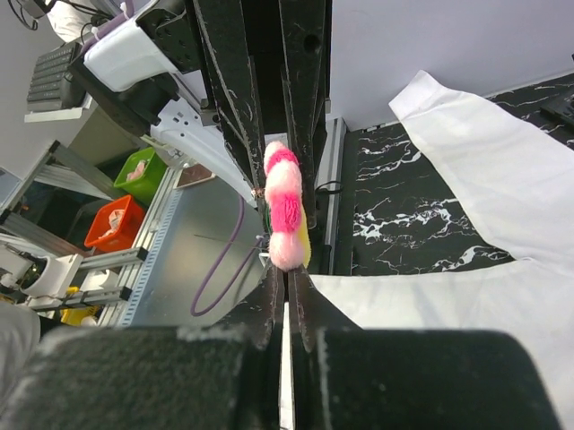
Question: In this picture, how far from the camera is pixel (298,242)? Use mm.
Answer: It's 126mm away.

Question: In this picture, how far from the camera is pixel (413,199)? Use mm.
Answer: It's 590mm away.

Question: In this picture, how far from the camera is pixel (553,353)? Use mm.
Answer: It's 381mm away.

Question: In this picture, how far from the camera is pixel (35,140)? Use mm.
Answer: It's 2004mm away.

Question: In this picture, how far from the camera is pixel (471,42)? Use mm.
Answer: It's 623mm away.

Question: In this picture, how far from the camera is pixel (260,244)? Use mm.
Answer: It's 698mm away.

